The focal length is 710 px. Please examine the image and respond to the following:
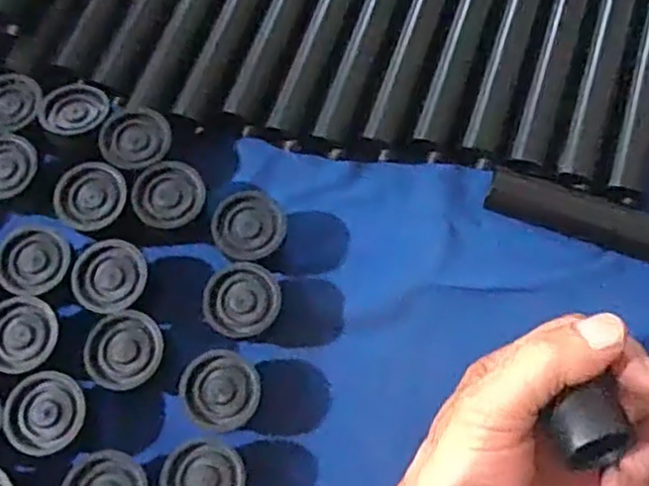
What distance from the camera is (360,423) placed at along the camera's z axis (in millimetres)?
345

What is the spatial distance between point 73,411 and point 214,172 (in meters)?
0.141

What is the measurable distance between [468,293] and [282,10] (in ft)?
0.627

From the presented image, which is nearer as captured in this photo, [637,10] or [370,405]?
[370,405]

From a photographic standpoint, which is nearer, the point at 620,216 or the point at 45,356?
the point at 45,356

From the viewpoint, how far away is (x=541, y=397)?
26.3cm

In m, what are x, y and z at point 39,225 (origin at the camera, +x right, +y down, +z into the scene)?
(-0.141, -0.009, 0.350)

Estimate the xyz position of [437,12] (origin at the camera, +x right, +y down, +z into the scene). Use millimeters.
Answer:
(64, -132, 405)

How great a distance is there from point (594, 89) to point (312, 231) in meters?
0.170

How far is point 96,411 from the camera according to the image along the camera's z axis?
1.102ft

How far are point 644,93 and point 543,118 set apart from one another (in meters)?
0.058

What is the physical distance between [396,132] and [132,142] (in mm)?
139

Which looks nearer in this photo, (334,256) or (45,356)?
(45,356)

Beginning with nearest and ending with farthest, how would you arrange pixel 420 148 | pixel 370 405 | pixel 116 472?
pixel 116 472 < pixel 370 405 < pixel 420 148

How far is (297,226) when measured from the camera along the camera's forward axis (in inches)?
14.77

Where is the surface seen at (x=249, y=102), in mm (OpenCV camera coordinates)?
(-41, -76, 384)

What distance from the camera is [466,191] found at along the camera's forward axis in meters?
0.377

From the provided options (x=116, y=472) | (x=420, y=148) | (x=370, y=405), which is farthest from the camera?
(x=420, y=148)

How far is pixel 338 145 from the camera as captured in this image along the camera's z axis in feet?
1.259

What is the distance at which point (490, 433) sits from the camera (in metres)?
0.264

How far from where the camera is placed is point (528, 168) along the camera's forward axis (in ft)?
1.222

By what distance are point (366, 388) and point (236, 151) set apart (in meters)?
0.145

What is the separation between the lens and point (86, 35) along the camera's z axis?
0.401 meters
